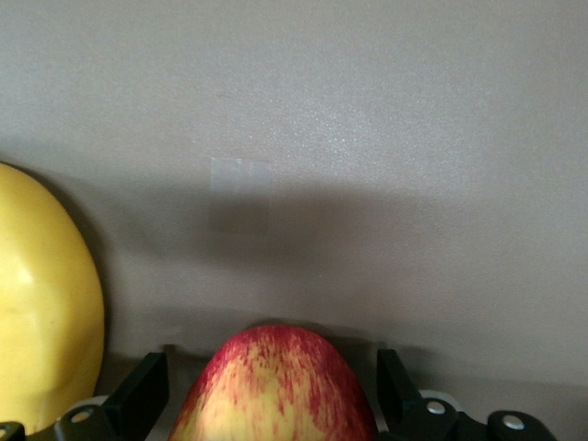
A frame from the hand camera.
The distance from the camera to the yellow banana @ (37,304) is 11.6 centimeters.
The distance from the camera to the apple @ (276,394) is 9.8 centimeters.
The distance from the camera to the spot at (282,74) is 13.4 centimeters.
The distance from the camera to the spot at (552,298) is 14.5 centimeters.
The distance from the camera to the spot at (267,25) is 13.1 centimeters.
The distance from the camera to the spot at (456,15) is 13.0 centimeters.
